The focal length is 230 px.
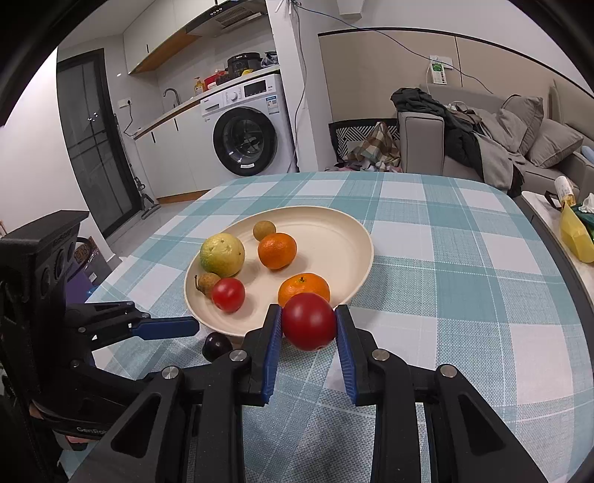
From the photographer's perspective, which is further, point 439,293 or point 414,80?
point 414,80

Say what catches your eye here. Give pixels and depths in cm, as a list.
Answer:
- smooth red tomato (307, 321): 10.6 cm

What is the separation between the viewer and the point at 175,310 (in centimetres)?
21.8

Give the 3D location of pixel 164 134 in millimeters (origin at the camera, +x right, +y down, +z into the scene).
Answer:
(-1212, -1035, 1439)

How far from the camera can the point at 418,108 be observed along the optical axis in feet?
2.579

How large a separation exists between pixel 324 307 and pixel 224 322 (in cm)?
11.7

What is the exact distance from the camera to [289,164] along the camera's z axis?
130.0cm

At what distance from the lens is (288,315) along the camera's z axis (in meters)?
0.110

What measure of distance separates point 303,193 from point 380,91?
1451 mm

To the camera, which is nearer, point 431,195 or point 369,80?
point 431,195

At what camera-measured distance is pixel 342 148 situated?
1582 millimetres

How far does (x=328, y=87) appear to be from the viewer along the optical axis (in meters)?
1.340

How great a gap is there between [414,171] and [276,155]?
803mm

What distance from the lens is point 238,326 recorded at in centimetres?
18.6

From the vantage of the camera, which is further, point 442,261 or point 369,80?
point 369,80

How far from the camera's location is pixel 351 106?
1.391 m

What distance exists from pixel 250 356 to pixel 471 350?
0.517 ft

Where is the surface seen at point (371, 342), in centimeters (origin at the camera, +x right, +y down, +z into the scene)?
(2.7, 3.6, 9.0)
